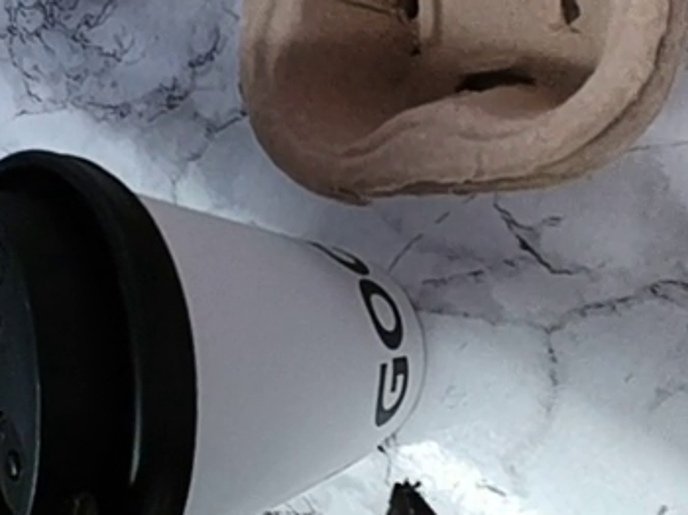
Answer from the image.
[request] Which sits closer to the camera, the spot at pixel [401, 378] or the spot at pixel [24, 417], in this frame?
[reply] spot at pixel [24, 417]
[request] Camera-wise, the spot at pixel [14, 368] or the spot at pixel [685, 67], which is closer?
[reply] spot at pixel [14, 368]
[request] Which sits in front relative to the camera, the spot at pixel [138, 124] or the spot at pixel [350, 14]?
[reply] spot at pixel [350, 14]
[request] Please report the distance between the lens and the spot at pixel [319, 502]. (in mm) Leave out the unit.
[reply] 208
[request] Determine the distance from the spot at pixel [401, 378] to the spot at pixel [685, 67]. (in mm) Leave out the unit.
[reply] 108
[request] How distant is the spot at pixel [138, 124] from the spot at pixel [24, 417]? (in mm) Leave out the unit.
[reply] 199
[request] How far is the spot at pixel [350, 14] located from the spot at pixel [319, 502]? (in mm) Leave out the unit.
[reply] 146
